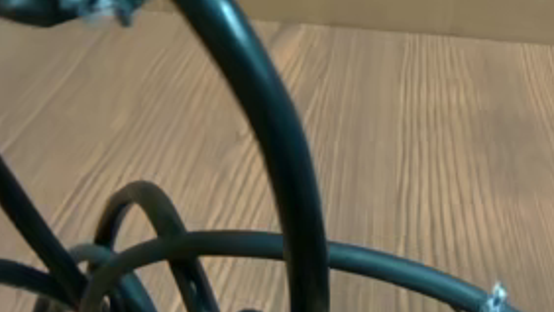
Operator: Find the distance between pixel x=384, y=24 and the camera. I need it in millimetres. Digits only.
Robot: 817
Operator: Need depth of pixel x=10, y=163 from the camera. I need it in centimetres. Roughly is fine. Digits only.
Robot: 63
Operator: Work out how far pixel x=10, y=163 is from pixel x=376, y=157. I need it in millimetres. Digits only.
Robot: 332
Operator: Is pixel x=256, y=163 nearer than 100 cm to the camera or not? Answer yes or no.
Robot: Yes.
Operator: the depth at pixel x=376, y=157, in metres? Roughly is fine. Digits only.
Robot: 0.62
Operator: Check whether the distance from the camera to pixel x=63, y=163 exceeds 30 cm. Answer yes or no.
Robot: Yes.
